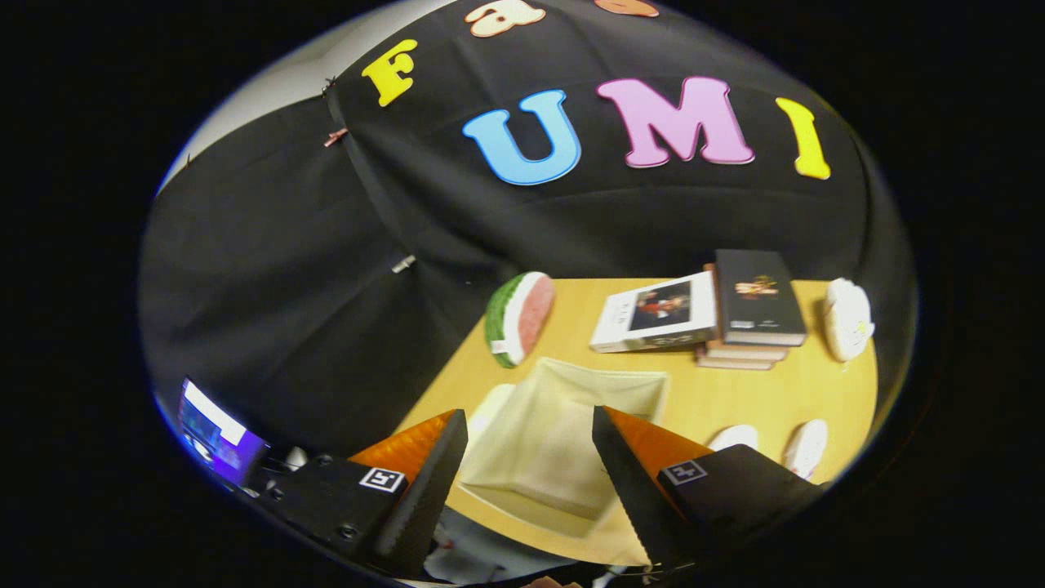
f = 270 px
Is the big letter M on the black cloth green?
No, it's pink.

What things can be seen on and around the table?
A watermelon-slice toy, books, a cream fabric bin, white objects, a screen, and letters on a black cloth.

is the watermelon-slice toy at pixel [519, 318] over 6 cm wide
Yes

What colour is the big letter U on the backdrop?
Light blue.

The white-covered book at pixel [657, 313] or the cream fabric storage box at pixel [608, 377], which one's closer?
The cream fabric storage box

